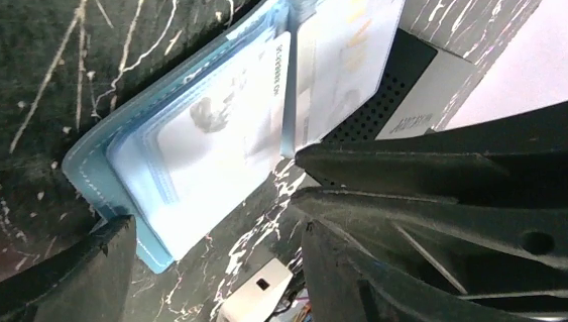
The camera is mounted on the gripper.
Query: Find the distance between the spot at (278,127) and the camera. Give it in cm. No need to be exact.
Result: About 18 cm.
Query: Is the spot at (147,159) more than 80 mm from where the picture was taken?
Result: Yep.
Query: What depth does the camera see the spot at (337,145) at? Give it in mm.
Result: About 180 mm.
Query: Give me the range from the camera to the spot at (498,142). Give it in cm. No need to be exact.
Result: About 17 cm.
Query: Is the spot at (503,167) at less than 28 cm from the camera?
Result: Yep.
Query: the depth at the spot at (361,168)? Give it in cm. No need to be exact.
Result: About 18 cm.
